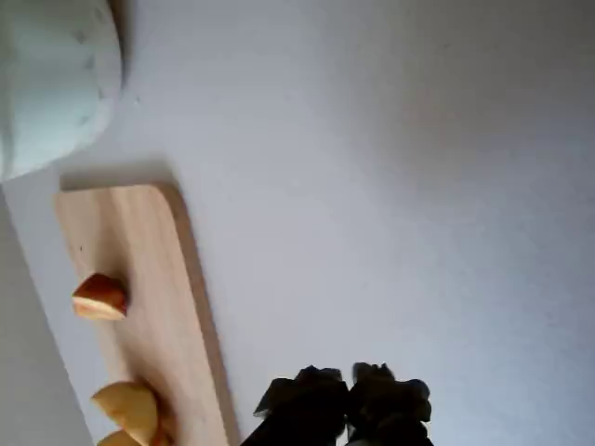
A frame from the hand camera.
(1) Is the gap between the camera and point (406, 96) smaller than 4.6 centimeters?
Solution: no
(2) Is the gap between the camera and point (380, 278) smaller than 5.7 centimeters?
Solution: no
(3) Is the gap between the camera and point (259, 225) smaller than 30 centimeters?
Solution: yes
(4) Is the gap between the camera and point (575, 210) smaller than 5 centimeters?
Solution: no
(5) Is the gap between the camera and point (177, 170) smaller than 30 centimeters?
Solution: yes
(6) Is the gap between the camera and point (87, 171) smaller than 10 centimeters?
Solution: no
